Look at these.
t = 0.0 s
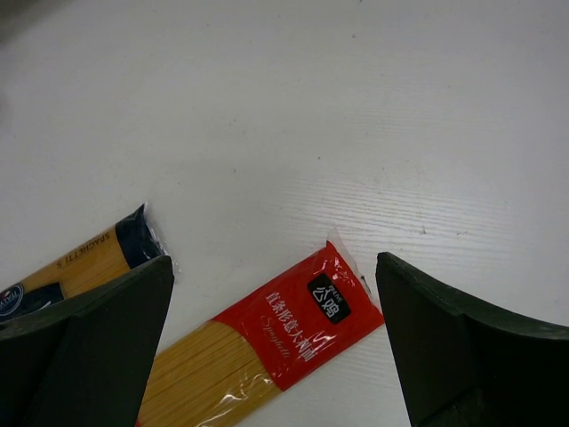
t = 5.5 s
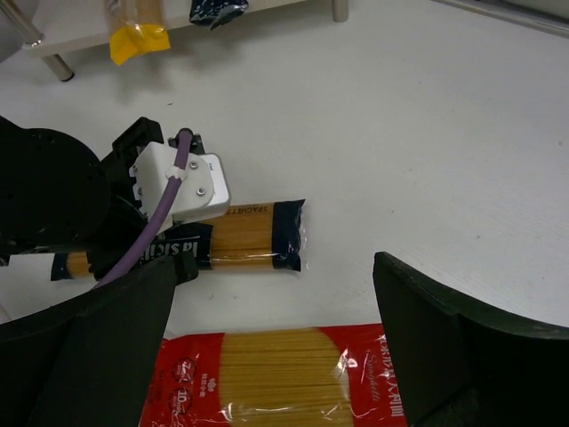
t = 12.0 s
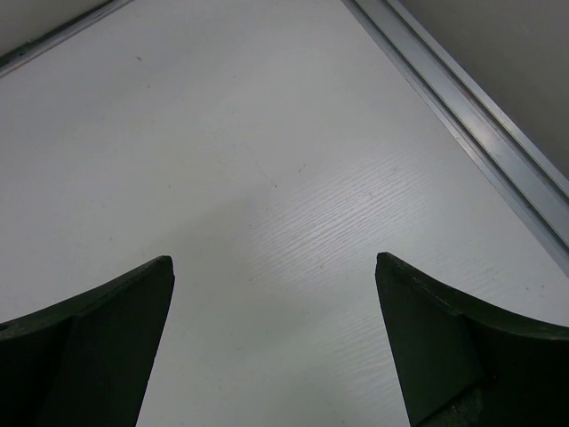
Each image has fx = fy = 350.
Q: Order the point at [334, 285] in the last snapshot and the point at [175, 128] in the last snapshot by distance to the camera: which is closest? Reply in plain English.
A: Looks like the point at [334, 285] in the last snapshot.
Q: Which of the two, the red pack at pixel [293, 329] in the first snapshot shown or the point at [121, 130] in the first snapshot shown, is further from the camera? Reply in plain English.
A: The point at [121, 130] in the first snapshot shown is further.
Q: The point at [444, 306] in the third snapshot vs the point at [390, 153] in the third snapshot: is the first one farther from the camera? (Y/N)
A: N
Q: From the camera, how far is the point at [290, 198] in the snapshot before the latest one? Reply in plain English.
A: Its depth is about 40.4 cm.
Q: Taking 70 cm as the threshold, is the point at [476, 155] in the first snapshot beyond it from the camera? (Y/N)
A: N
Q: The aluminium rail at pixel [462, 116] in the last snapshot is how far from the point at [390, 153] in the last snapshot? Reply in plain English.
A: Straight line: 8.8 cm.
